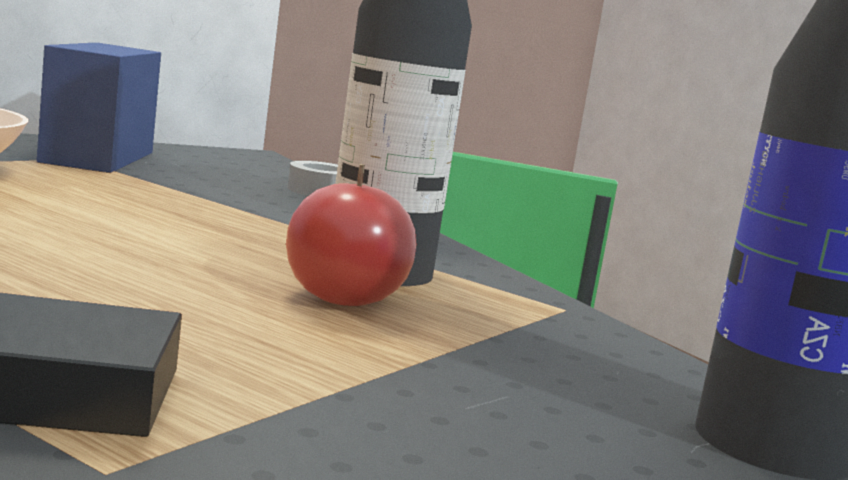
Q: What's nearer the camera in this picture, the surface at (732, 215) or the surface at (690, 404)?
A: surface at (690, 404)
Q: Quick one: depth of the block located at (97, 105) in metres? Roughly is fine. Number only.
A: 0.7
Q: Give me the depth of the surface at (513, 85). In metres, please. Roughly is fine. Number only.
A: 4.0
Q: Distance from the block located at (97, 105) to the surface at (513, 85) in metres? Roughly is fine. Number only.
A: 3.4
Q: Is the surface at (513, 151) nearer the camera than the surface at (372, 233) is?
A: no
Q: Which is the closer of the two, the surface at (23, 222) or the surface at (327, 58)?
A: surface at (23, 222)
